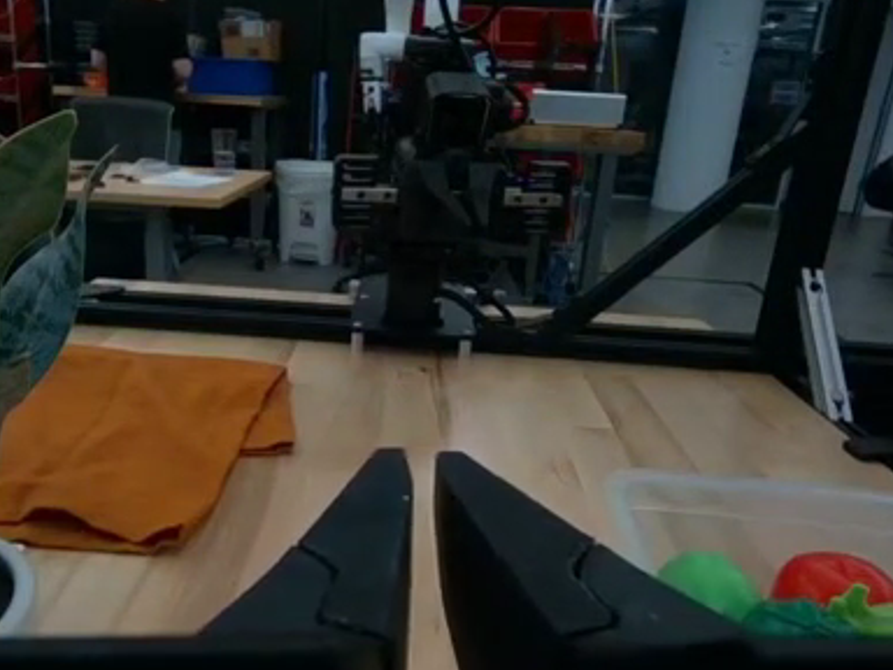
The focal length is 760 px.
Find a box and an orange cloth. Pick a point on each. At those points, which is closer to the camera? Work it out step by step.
Box: pixel (249, 33), depth ≈ 424.8 cm
Orange cloth: pixel (131, 429), depth ≈ 53.2 cm
Compare the depths: 53.2 < 424.8
Answer: orange cloth
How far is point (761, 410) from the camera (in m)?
0.652
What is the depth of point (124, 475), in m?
0.471
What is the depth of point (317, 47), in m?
4.350
